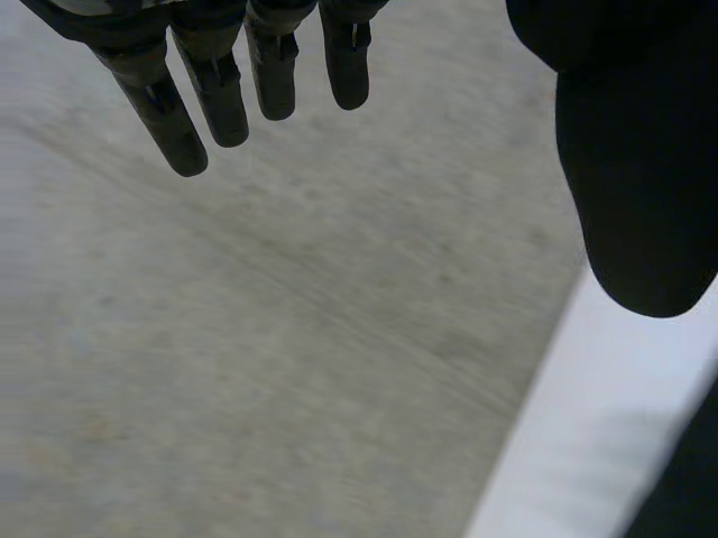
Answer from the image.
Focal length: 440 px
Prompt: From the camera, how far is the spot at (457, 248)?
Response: 55.8 cm

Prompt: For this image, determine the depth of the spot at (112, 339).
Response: 50.3 cm

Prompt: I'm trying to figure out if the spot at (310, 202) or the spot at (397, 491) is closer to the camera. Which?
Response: the spot at (397, 491)

